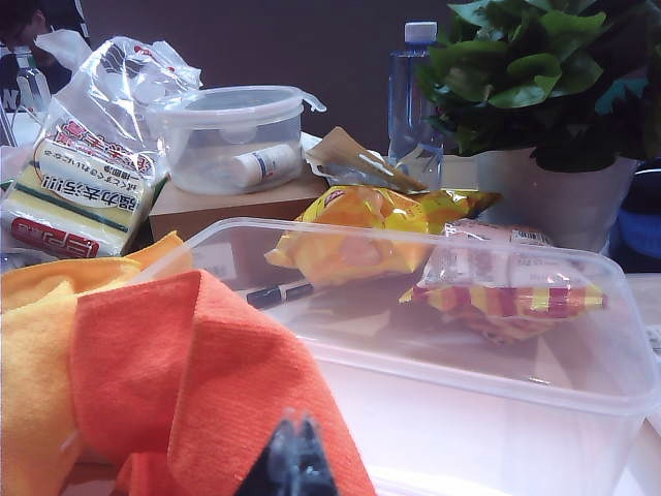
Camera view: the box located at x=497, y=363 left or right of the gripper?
right

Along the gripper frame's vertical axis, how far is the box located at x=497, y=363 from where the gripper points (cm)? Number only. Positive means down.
17.7

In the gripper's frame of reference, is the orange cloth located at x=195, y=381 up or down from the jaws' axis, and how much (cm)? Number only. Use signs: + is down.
5.3

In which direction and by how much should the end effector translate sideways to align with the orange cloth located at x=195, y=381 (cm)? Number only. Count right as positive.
-4.5

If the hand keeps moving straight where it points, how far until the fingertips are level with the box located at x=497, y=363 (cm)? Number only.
19.6

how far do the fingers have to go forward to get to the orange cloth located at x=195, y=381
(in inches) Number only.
2.4

